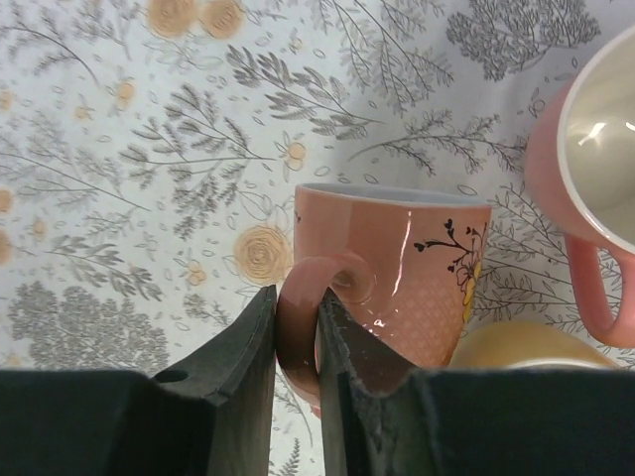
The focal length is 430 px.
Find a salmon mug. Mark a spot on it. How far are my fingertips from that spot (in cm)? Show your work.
Where the fingertips would meet: at (296, 295), depth ≈ 14.9 cm
Salmon mug: at (620, 153), depth ≈ 22.2 cm
Ahead = object depth - fingertip depth = 22.2 - 14.9 = 7.3 cm
Right of the fingertips ≈ 16.9 cm
Down from the fingertips ≈ -6.5 cm
Distance = √(ahead² + right² + down²) = √(7.3² + 16.9² + (-6.5)²) = 19.5 cm
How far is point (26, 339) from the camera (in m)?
0.352
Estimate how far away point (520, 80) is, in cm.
23.5
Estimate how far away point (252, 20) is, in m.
0.277
